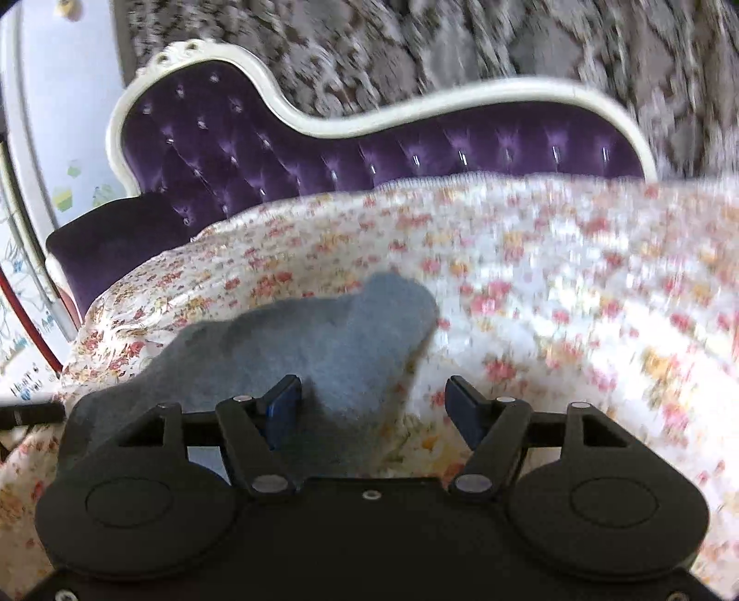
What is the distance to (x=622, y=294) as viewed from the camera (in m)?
0.235

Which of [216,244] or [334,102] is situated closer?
[216,244]

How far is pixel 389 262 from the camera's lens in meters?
0.362

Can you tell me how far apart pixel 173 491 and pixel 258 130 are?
2.690ft

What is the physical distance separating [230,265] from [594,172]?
643 mm

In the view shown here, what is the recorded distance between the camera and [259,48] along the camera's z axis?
0.640 metres

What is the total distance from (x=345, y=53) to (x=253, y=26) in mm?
269

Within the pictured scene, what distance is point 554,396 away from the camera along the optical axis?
0.173m

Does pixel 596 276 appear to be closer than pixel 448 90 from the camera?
Yes

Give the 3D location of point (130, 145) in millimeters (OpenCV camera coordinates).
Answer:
(-604, -396, 634)

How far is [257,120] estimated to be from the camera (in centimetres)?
69.3

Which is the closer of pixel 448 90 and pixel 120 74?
pixel 448 90

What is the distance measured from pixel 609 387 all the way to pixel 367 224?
38.6cm

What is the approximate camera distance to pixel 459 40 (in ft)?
1.621

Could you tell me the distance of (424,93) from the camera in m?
0.592

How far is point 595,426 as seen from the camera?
7.3 centimetres

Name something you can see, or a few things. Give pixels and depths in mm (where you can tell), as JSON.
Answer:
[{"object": "grey patterned curtain", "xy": [462, 41], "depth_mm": 494}, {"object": "floral bedspread", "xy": [554, 287], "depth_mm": 267}, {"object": "grey garment", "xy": [314, 342]}]

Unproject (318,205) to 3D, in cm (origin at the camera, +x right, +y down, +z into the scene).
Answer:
(-10.1, -18.3, 61.3)
